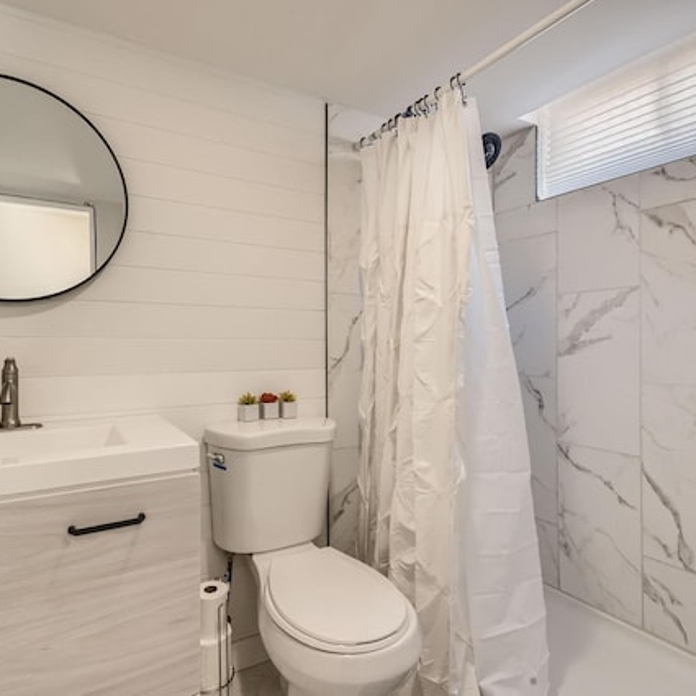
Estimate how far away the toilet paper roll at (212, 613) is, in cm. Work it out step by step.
Edge pixels: (214, 579), (214, 639)
True span: about 18.8 cm
Span in pixels = 639 - 579 = 60 px
Focal length: about 440 px
Distance from the camera = focal length * true span / span in pixels = 440 * 18.8 / 60 = 137.9 cm
